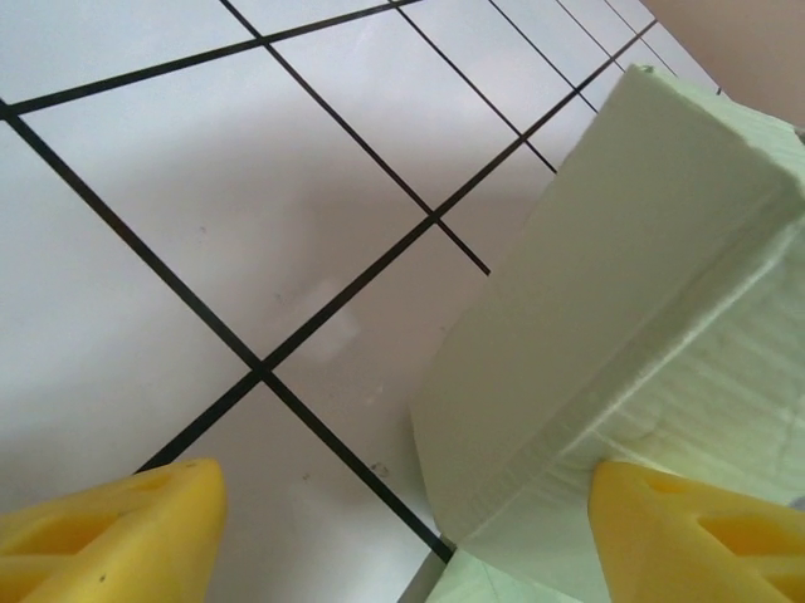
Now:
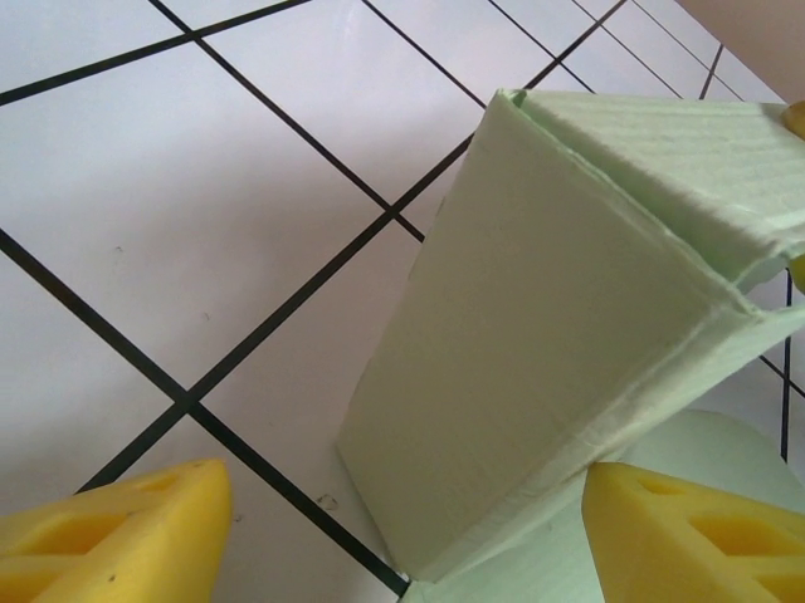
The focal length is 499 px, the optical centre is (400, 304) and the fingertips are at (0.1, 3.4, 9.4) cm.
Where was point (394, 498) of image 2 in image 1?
[448, 464]
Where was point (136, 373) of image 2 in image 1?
[217, 340]
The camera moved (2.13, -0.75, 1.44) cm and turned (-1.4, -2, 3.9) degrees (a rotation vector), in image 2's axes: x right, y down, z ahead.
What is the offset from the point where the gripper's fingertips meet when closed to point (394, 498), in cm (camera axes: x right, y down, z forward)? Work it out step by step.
Same point in image 1: (448, 464)
Lens distortion: small
With the camera's turn undone = (448, 464) rotated by (1.4, 2, -3.9) degrees = (476, 447)
Parallax in x = 476 - 394 = 82 px
Pixels from centre = 476 - 400 = 76 px
Depth = (focal length · move right - pixels from centre · move ahead) / parallax = (499 · 2.13 - 76 · 1.44) / 82 = (1062.87 - 109.44) / 82 = 953.43 / 82 = 11.6 cm
Right of the camera = (x - centre x) · depth / focal length = (394 - 400) · 11.6 / 499 = -0.1 cm
Down from the camera = (y - centre y) · depth / focal length = (498 - 304) · 11.6 / 499 = 4.5 cm
Offset = (right, down, depth) - fingertips = (-0.1, 4.5, 11.6) - (0.1, 3.4, 9.4) = (-0.2, 1.1, 2.2) cm
Would the fingertips close on that exact spot? no
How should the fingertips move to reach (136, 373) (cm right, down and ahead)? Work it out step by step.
Same point in image 1: (217, 340)
Lens distortion: small
With the camera's turn undone = (217, 340) rotated by (1.4, 2, -3.9) degrees = (239, 339)
Parallax in x = 239 - 136 = 103 px
Pixels from centre = 239 - 400 = -161 px
Depth = (focal length · move right - pixels from centre · move ahead) / parallax = (499 · 2.13 - (-161) · 1.44) / 103 = (1062.87 - (-231.84)) / 103 = 1294.71 / 103 = 12.6 cm
Right of the camera = (x - centre x) · depth / focal length = (136 - 400) · 12.6 / 499 = -6.7 cm
Down from the camera = (y - centre y) · depth / focal length = (373 - 304) · 12.6 / 499 = 1.7 cm
Offset = (right, down, depth) - fingertips = (-6.7, 1.7, 12.6) - (0.1, 3.4, 9.4) = (-6.8, -1.7, 3.2) cm
Would the fingertips close on that exact spot? no
